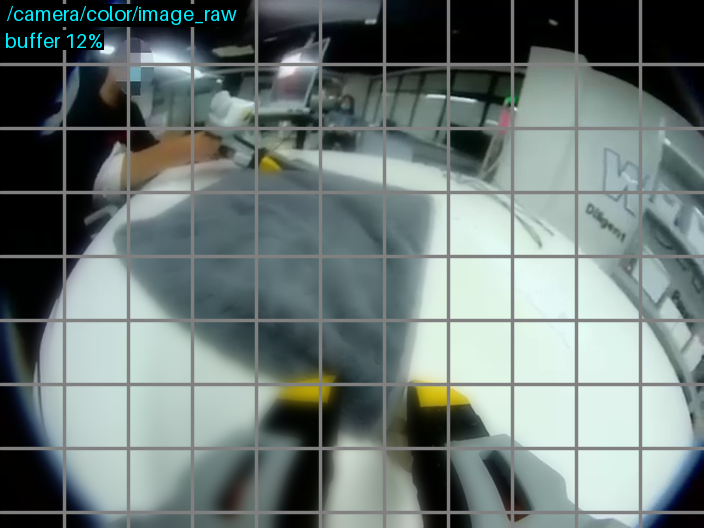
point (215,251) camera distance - 16.0cm
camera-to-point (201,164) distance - 41.6cm
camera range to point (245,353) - 11.6cm
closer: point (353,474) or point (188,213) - Point (353,474)
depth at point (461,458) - 4.8cm
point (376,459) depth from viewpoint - 9.1cm
